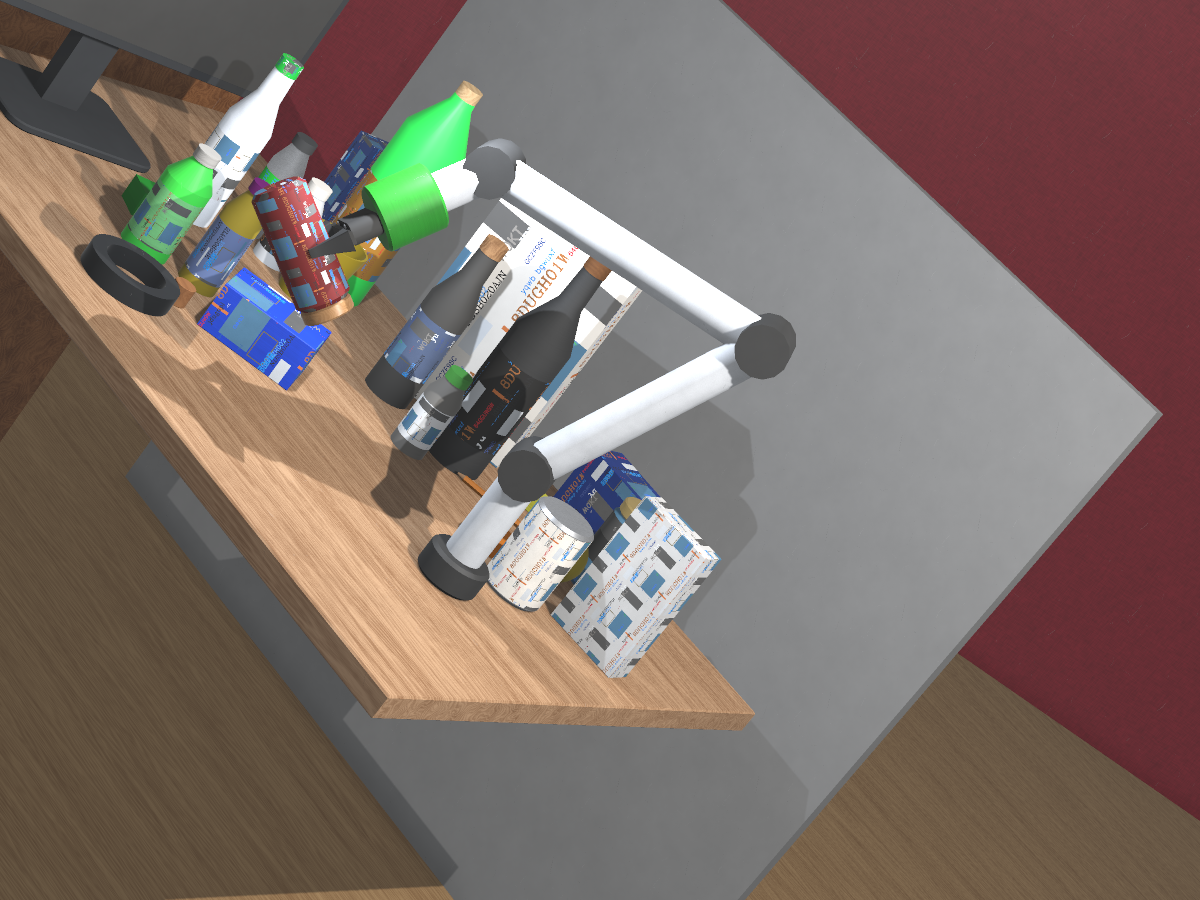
Which is nearest the camera out of the spot at pixel x=1146, y=444 and the bottle at x=223, y=243? The bottle at x=223, y=243
Which is nearest the camera out of the box at x=635, y=587 and the spot at pixel x=1116, y=319? The box at x=635, y=587
how far away is the bottle at x=223, y=243 from the box at x=635, y=587 0.62 m
distance the spot at pixel x=508, y=290 and the spot at pixel x=1146, y=444 3.02 m
Would the spot at pixel x=630, y=610 be more than 2.1 m from the camera in this shot? Yep
Tell me the distance between the camera and the spot at pixel x=706, y=307. 2.82 m
